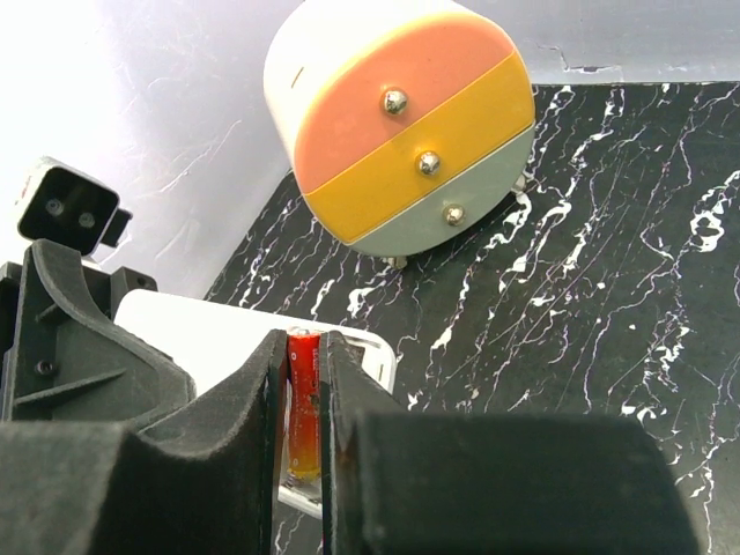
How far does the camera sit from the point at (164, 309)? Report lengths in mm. 192
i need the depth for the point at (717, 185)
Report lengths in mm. 484
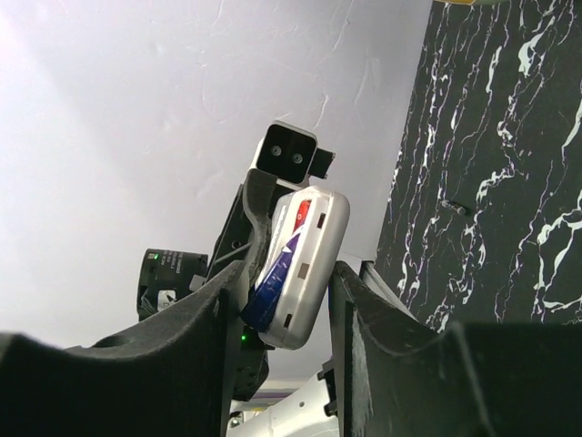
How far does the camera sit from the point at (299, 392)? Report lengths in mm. 470
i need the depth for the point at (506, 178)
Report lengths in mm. 417
